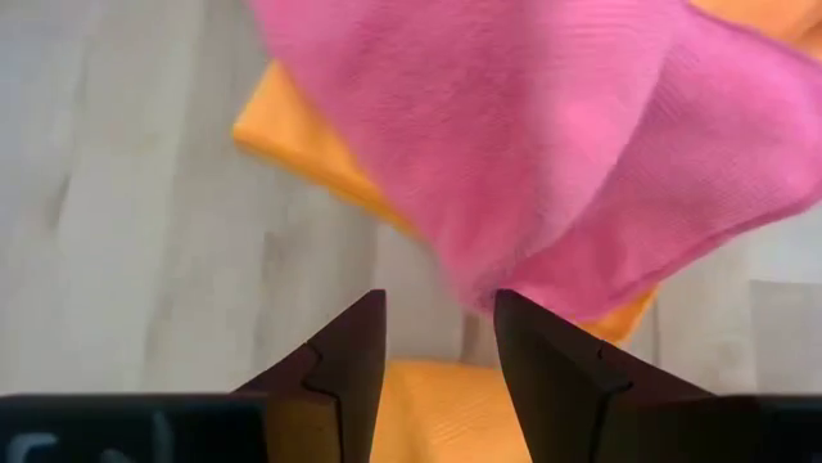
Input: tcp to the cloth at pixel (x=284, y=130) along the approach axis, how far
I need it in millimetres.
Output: Around 104mm to go.
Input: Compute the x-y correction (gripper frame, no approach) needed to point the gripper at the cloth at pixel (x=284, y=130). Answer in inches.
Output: You'd move 2.7in left and 1.3in up.
